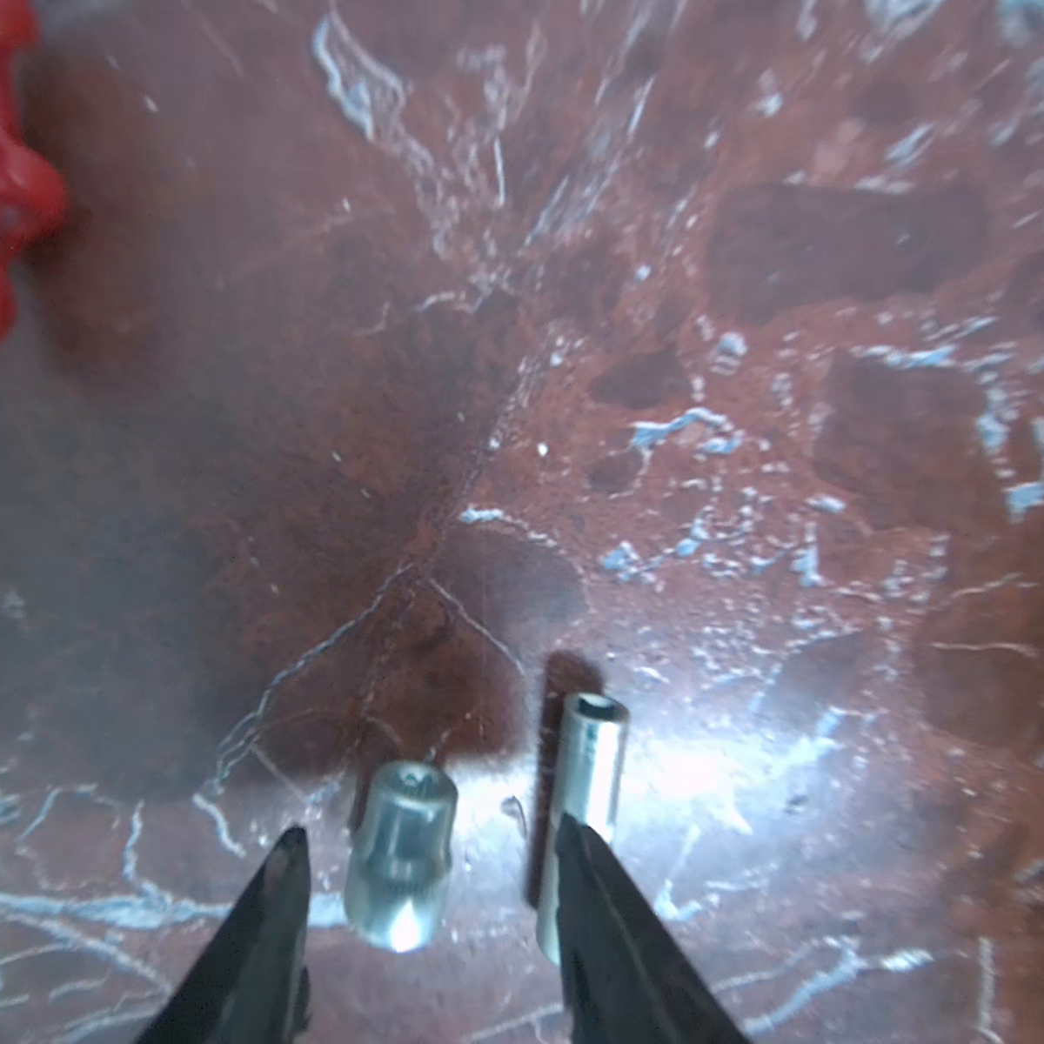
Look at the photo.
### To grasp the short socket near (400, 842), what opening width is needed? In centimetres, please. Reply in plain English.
The width across the short socket near (400, 842) works out to 1.7 centimeters.

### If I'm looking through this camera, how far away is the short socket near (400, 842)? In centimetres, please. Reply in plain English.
The short socket near (400, 842) has a depth from the camera of 9.7 centimeters.

